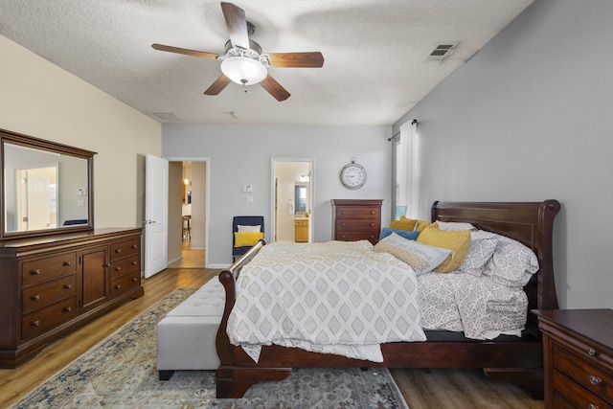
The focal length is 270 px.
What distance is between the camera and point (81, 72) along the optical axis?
307 cm

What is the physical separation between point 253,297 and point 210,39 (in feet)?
7.42

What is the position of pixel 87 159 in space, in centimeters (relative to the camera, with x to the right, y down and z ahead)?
(-271, -56, 330)

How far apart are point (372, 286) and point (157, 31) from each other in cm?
271

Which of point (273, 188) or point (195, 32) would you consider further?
point (273, 188)

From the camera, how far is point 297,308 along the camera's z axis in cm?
175

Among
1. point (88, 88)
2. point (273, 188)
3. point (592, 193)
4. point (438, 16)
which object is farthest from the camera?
point (273, 188)

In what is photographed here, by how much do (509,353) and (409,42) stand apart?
2589 mm

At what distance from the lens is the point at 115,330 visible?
2615 millimetres

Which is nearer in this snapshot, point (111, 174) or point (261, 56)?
point (261, 56)

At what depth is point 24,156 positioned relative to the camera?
257cm

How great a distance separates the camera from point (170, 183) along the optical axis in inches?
215

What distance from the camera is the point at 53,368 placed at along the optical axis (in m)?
2.04

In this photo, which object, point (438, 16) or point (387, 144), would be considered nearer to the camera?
point (438, 16)

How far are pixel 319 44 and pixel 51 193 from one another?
3174mm

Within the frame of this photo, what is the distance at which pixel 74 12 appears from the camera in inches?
82.5

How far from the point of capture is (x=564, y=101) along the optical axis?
1.72m

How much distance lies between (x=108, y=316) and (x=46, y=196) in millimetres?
1427

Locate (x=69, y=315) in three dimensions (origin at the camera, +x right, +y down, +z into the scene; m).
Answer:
(-2.26, 1.06, 2.54)

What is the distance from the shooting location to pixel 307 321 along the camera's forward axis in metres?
1.74

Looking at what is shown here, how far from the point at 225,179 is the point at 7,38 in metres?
3.07

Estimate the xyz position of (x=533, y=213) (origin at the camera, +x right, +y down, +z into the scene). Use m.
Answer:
(1.56, 0.06, 1.84)

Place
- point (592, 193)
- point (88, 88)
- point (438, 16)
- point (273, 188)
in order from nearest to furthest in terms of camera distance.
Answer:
1. point (592, 193)
2. point (438, 16)
3. point (88, 88)
4. point (273, 188)
